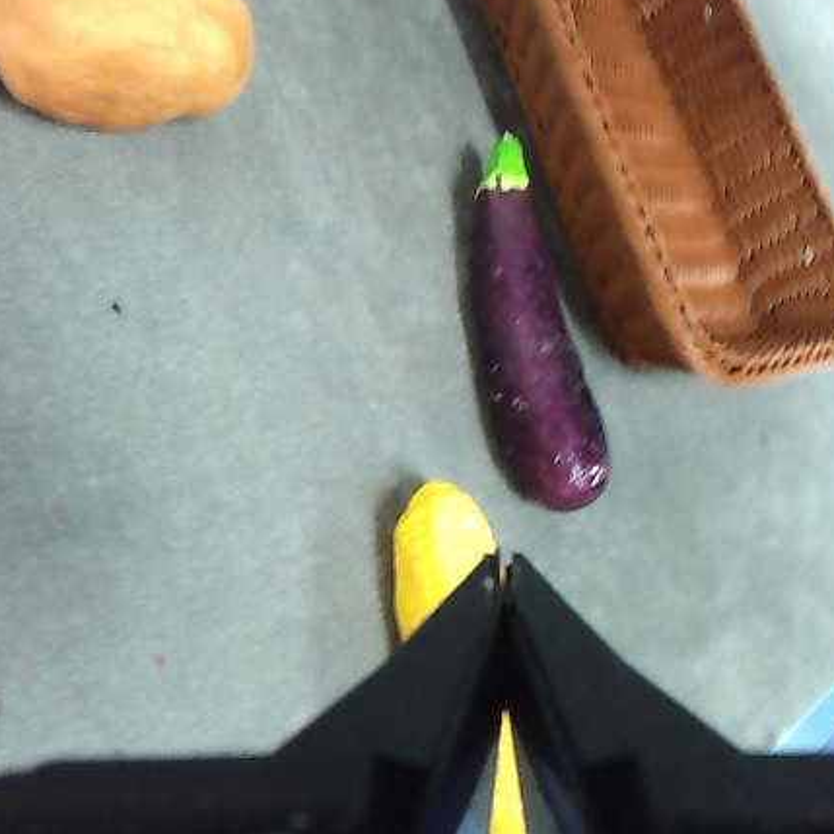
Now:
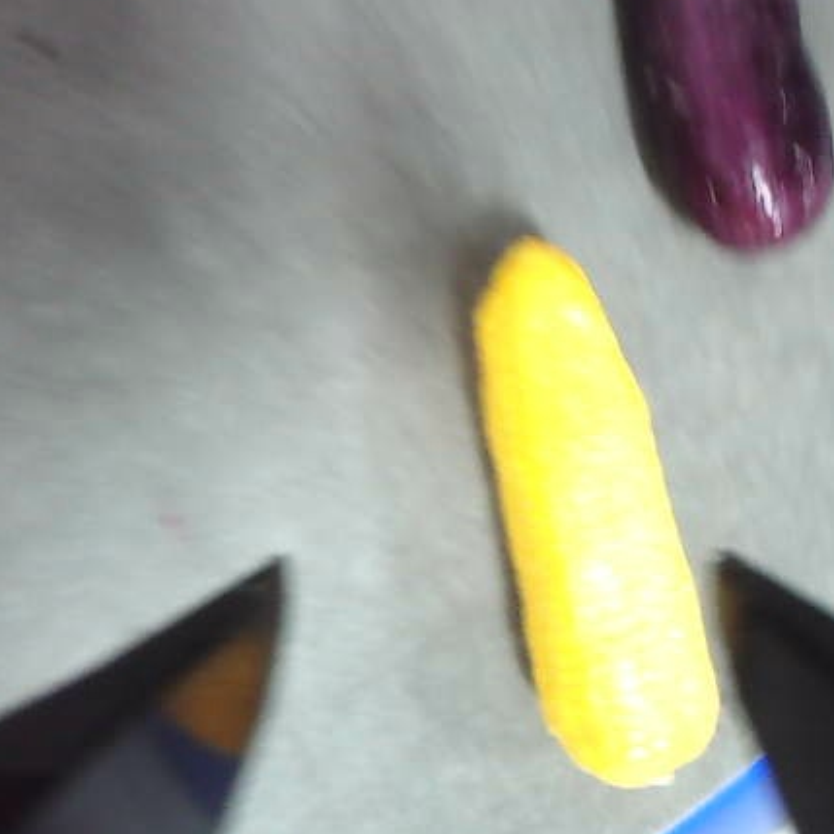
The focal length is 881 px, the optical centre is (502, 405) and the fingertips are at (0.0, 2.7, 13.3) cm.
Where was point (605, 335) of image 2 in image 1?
[488, 536]
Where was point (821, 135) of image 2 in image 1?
[604, 439]
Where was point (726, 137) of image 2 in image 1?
[552, 431]
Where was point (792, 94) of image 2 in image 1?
[587, 413]
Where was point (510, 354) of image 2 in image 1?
[425, 541]
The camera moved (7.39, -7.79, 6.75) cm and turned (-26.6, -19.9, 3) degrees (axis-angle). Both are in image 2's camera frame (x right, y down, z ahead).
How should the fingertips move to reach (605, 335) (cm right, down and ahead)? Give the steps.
In image 1: (488, 536)
Lens distortion: small
Corrected for the turn = (488, 536) rotated by (26.6, 19.9, -3) degrees = (813, 99)
Parallax in y = 99 - 335 = -236 px
Pixels from centre = 99 - 405 = -306 px
Depth = (focal length * move down - pixels from centre * move ahead) / parallax = (881 * (-7.79) - (-306) * 6.75) / (-236) = (-6862.99 - (-2065.5)) / (-236) = -4797.49 / (-236) = 20.3 cm
Right of the camera = (x - centre x) * depth / focal length = (605 - 502) * 20.3 / 881 = 2.4 cm
Down from the camera = (y - centre y) * depth / focal length = (335 - 405) * 20.3 / 881 = -1.6 cm
Offset = (right, down, depth) - fingertips = (2.4, -1.6, 20.3) - (0.0, 2.7, 13.3) = (2.4, -4.3, 7.0) cm
Between the fingers? no
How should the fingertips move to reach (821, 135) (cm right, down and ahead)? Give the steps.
In image 1: (604, 439)
Lens distortion: small
Corrected for the turn = (604, 439) rotated by (26.6, 19.9, -3) degrees = (967, -38)
Parallax in y = -38 - 135 = -173 px
Pixels from centre = -38 - 405 = -443 px
Depth = (focal length * move down - pixels from centre * move ahead) / parallax = (881 * (-7.79) - (-443) * 6.75) / (-173) = (-6862.99 - (-2990.25)) / (-173) = -3872.74 / (-173) = 22.4 cm
Right of the camera = (x - centre x) * depth / focal length = (821 - 502) * 22.4 / 881 = 8.1 cm
Down from the camera = (y - centre y) * depth / focal length = (135 - 405) * 22.4 / 881 = -6.9 cm
Offset = (right, down, depth) - fingertips = (8.1, -6.9, 22.4) - (0.0, 2.7, 13.3) = (8.1, -9.6, 9.1) cm
Between the fingers? no
